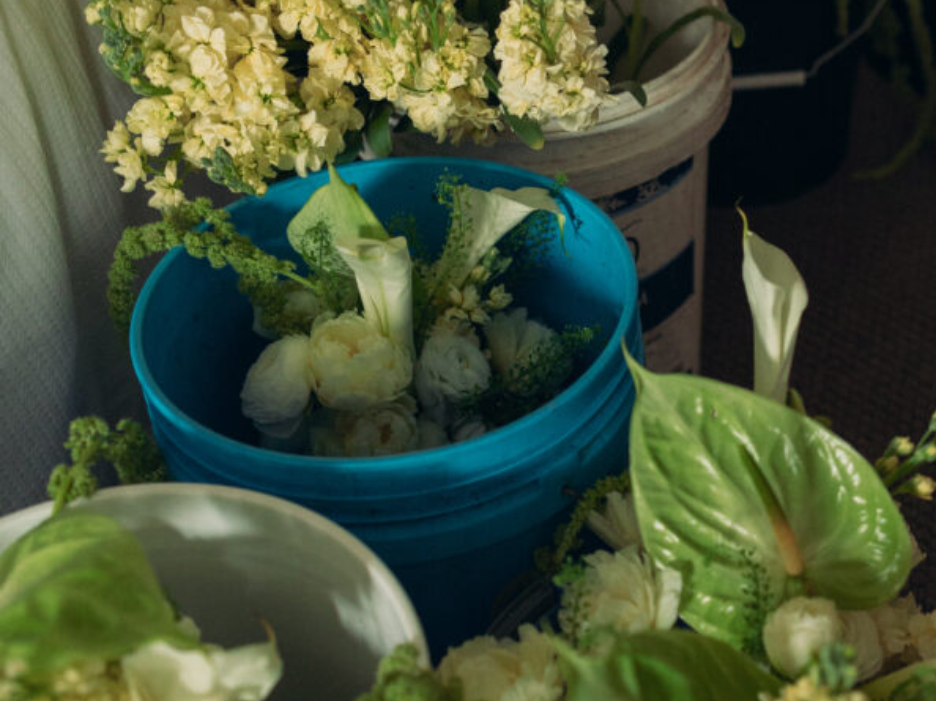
Question: Before I do anything, I need to know how wide the blue plastic bucket @ (412, 492) is. (in mm) Roughly is fine.
Answer: 290

Question: Determine the length of the blue bucket rim @ (410, 454). (in mm) Roughly is fine.
Answer: 282

Question: If you measured straight from the blue plastic bucket @ (412, 492) to the dark green plastic bucket @ (779, 11) with a ruler, what would you get in mm? Roughly is fine.
Answer: 713

Question: Is the dark green plastic bucket @ (779, 11) or the blue bucket rim @ (410, 454) the nearer one?
Answer: blue bucket rim

Question: What's the depth of the blue plastic bucket @ (412, 492) in this frame in mm? Roughly is fine.
Answer: 1023

Question: For this image, determine the depth of the white plastic bucket @ (643, 142). (in mm) Roughly is fine.
Answer: 1278

